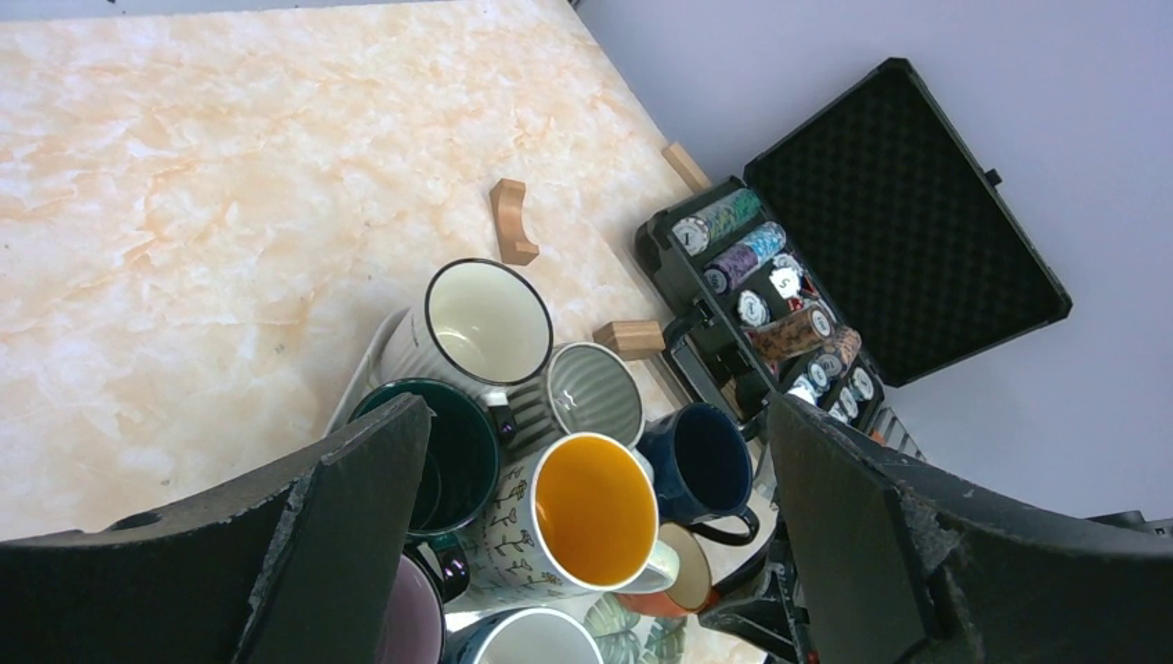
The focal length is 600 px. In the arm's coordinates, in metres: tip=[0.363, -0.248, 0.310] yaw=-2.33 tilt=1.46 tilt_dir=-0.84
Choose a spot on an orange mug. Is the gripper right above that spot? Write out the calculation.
Orange mug: pixel (682, 601)
Where the gripper would land: (329, 582)
Offset right in the picture ≈ 0.236 m
Offset up in the picture ≈ 0.003 m
Picture right, in the arm's axes = (cos(yaw), sin(yaw)) = (cos(-2.33), sin(-2.33)) = (-0.688, -0.725)
Picture up, in the arm's axes = (-sin(yaw), cos(yaw)) = (0.725, -0.688)
Move = offset right × picture right + offset up × picture up = 0.236 × (-0.688, -0.725) + 0.003 × (0.725, -0.688) = (-0.160, -0.173) m
New position = tip + move = (0.363, -0.248) + (-0.160, -0.173) = (0.203, -0.421) m
Distance to move = √((-0.160)² + (-0.173)²) = 0.236 m
Lined up (within 0.02 m)? 0.236 ≥ 0.02, so no
